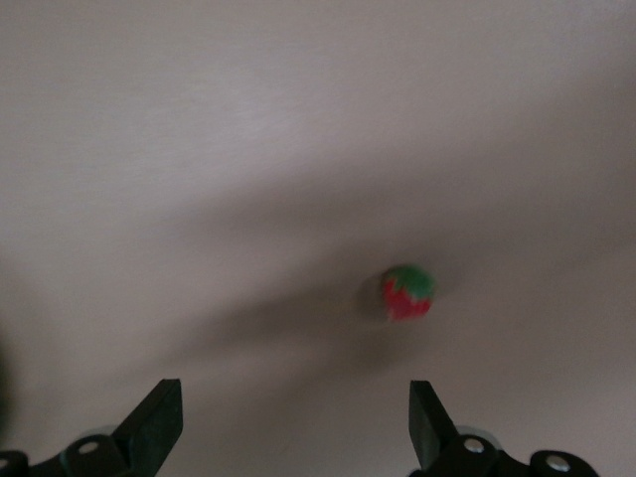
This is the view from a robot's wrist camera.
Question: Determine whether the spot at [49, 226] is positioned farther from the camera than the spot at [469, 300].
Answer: No

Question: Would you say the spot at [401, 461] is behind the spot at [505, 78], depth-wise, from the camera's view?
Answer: Yes

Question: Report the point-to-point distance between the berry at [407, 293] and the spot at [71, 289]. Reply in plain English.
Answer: The berry at [407, 293] and the spot at [71, 289] are 0.202m apart.

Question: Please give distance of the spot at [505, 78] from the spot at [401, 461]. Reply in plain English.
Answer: distance from the spot at [505, 78] to the spot at [401, 461] is roughly 0.269m

